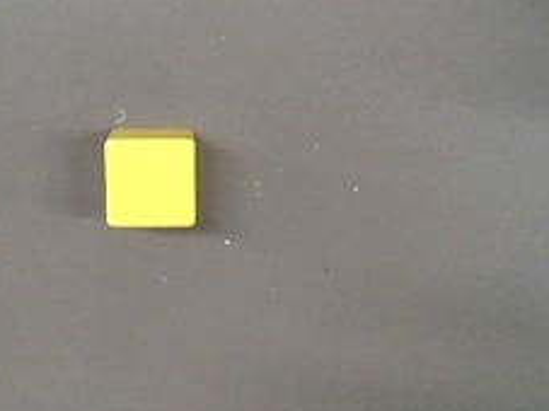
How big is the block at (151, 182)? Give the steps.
True span ~ 5.5 cm
Opposite edges: (151, 129), (151, 228)
Span in the image = 228 - 129 = 99 px
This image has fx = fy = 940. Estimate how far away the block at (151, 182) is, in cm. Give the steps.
Distance from the camera = focal length * true span / span in the image = 940 * 5.5 / 99 = 52.2 cm
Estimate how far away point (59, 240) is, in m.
0.574
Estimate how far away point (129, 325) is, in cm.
57.7
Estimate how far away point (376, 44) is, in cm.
55.4
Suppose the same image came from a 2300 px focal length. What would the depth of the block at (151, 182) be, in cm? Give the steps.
Distance from the camera = focal length * true span / span in the image = 2300 * 5.5 / 99 = 127.8 cm
